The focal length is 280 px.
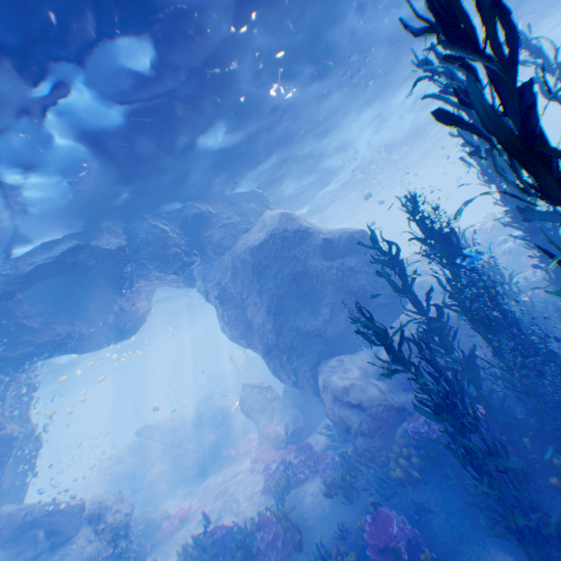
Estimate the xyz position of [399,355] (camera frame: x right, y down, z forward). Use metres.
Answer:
(2.09, 1.32, 4.93)

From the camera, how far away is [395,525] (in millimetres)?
6473

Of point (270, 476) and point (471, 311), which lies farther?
point (270, 476)

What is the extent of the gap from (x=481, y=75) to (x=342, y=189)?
12753mm

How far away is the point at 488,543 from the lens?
5711mm

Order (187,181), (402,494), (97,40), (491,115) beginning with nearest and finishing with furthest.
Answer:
1. (491,115)
2. (97,40)
3. (402,494)
4. (187,181)

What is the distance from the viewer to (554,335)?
8.82 m

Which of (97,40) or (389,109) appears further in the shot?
(389,109)

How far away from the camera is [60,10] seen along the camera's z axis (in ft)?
16.3

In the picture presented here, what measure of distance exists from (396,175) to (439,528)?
125ft

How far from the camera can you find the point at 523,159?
2.15m

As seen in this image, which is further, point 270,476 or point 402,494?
point 270,476

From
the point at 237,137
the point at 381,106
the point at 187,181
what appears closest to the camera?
the point at 237,137

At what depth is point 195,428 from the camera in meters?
24.7

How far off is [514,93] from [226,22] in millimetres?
7328

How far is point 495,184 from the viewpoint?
7.41 metres

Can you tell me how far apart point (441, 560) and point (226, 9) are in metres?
12.7

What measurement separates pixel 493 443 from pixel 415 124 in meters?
24.1

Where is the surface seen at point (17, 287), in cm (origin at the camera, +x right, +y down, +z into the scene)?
(-861, 21, 917)

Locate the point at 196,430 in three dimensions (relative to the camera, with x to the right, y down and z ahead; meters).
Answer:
(-7.07, 12.70, 23.70)

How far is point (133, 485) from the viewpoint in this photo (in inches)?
827

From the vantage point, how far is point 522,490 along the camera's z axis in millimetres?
5273

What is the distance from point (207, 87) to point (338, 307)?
360 inches
